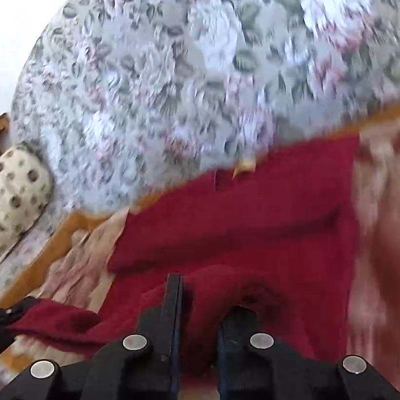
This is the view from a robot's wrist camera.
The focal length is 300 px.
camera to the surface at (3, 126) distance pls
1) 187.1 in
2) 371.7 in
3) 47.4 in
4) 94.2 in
3) 47.4 in
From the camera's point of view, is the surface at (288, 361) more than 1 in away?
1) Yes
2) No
1) Yes
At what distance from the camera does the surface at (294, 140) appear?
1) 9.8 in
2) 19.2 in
2) 19.2 in
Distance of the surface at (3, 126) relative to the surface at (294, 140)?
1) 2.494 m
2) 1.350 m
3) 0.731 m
2) 1.350 m
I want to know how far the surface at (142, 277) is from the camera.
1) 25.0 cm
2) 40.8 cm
2) 40.8 cm
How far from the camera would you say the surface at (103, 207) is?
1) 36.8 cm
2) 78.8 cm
2) 78.8 cm
